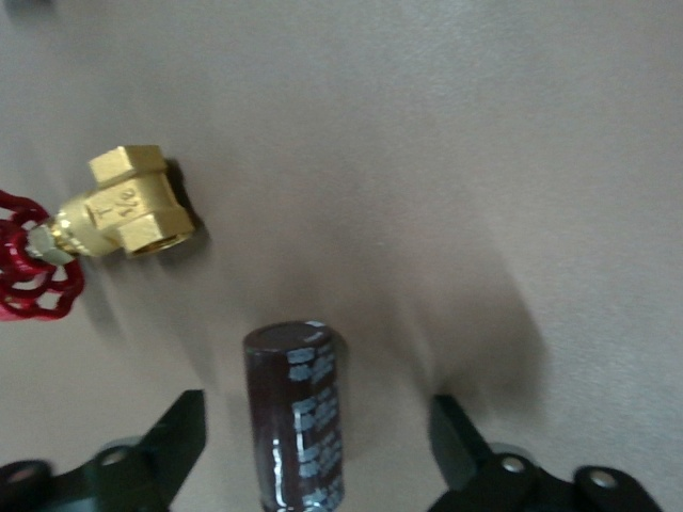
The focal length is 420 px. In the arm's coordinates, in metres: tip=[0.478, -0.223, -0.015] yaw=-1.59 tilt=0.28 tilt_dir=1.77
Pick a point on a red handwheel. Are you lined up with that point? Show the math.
Red handwheel: pixel (28, 272)
Spot straight below the gripper: (318, 416)
Offset right in the picture ≈ -0.098 m
Offset up in the picture ≈ 0.061 m
Picture right, in the arm's axes = (cos(yaw), sin(yaw)) = (cos(-1.59), sin(-1.59)) = (-0.019, -1.000)
Picture up, in the arm's axes = (-sin(yaw), cos(yaw)) = (1.000, -0.019)
Move = offset right × picture right + offset up × picture up = -0.098 × (-0.019, -1.000) + 0.061 × (1.000, -0.019) = (0.063, 0.097) m
New position = tip + move = (0.478, -0.223) + (0.063, 0.097) = (0.541, -0.126) m
Distance to move = √(0.063² + 0.097²) = 0.116 m
Lined up (within 0.02 m)? 0.116 ≥ 0.02, so no
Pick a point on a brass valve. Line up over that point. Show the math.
Brass valve: pixel (127, 204)
Spot straight below the gripper: (318, 416)
Offset right in the picture ≈ -0.055 m
Offset up in the picture ≈ 0.085 m
Picture right, in the arm's axes = (cos(yaw), sin(yaw)) = (cos(-1.59), sin(-1.59)) = (-0.019, -1.000)
Picture up, in the arm's axes = (-sin(yaw), cos(yaw)) = (1.000, -0.019)
Move = offset right × picture right + offset up × picture up = -0.055 × (-0.019, -1.000) + 0.085 × (1.000, -0.019) = (0.086, 0.053) m
New position = tip + move = (0.478, -0.223) + (0.086, 0.053) = (0.564, -0.170) m
Distance to move = √(0.086² + 0.053²) = 0.101 m
Lined up before moving (within 0.02 m)? 0.101 ≥ 0.02, so no
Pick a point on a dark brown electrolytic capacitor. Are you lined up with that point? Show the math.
Dark brown electrolytic capacitor: pixel (297, 412)
Spot straight below the gripper: (318, 416)
Offset right in the picture ≈ 0.005 m, after correcting for the viewing angle (in raw pixels, the point is left of the landing spot)
Offset up in the picture ≈ 0.020 m
Picture right, in the arm's axes = (cos(yaw), sin(yaw)) = (cos(-1.59), sin(-1.59)) = (-0.019, -1.000)
Picture up, in the arm's axes = (-sin(yaw), cos(yaw)) = (1.000, -0.019)
Move = offset right × picture right + offset up × picture up = 0.005 × (-0.019, -1.000) + 0.020 × (1.000, -0.019) = (0.020, -0.005) m
New position = tip + move = (0.478, -0.223) + (0.020, -0.005) = (0.498, -0.228) m
Distance to move = √(0.020² + (-0.005)²) = 0.021 m
Lined up (within 0.02 m)? 0.021 ≥ 0.02, so no
